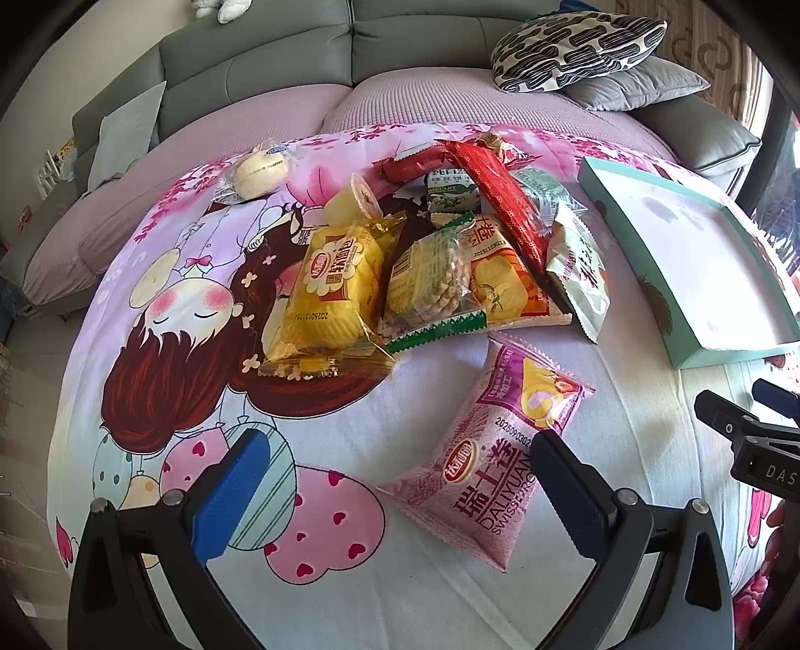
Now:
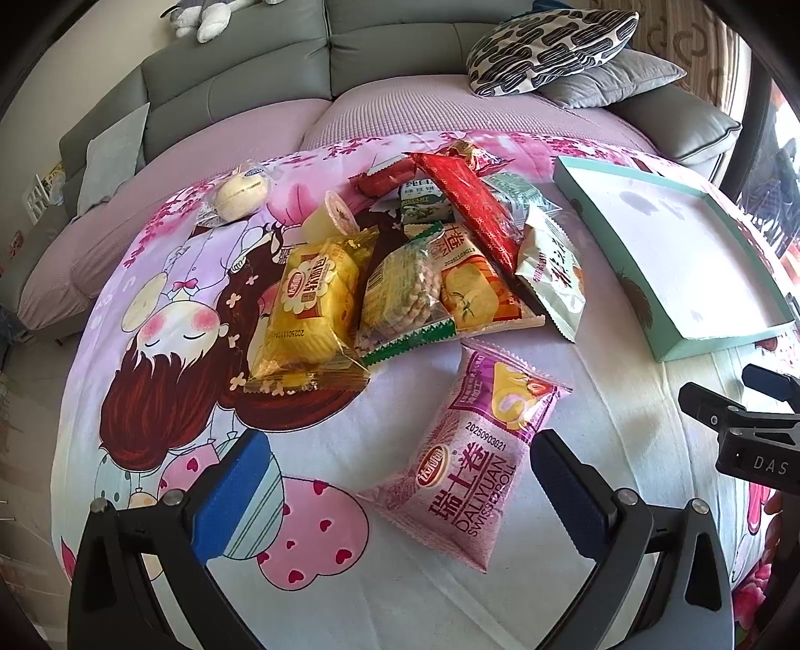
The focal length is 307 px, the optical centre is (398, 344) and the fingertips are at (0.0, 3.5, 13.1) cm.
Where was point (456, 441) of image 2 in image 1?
[485, 436]
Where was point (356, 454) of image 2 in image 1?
[375, 445]
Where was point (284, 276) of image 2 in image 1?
[307, 256]
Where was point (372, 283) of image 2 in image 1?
[398, 269]
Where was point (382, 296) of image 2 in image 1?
[409, 283]
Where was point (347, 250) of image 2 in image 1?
[374, 233]
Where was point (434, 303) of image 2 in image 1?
[466, 293]
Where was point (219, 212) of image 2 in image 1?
[237, 189]
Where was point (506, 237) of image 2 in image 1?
[535, 232]
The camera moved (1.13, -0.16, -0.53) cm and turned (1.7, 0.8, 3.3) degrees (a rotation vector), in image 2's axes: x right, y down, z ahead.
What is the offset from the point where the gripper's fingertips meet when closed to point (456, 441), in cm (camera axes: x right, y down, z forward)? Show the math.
Match in image 1: (485, 436)
Lens distortion: too large to triangulate
Depth ≈ 11.7 cm
Right of the camera ≈ 2.3 cm
Down from the camera ≈ 3.9 cm
From the fingertips = (right, down, depth) − fingertips = (2.3, 3.9, 11.7) − (0.0, 3.5, 13.1) = (2.3, 0.4, -1.4) cm
Between the fingers? maybe
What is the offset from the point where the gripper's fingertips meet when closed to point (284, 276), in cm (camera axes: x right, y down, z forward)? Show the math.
Match in image 1: (307, 256)
Lens distortion: too large to triangulate
Depth ≈ 17.5 cm
Right of the camera ≈ -6.9 cm
Down from the camera ≈ -4.1 cm
From the fingertips = (right, down, depth) − fingertips = (-6.9, -4.1, 17.5) − (0.0, 3.5, 13.1) = (-6.9, -7.6, 4.4) cm
Between the fingers? no
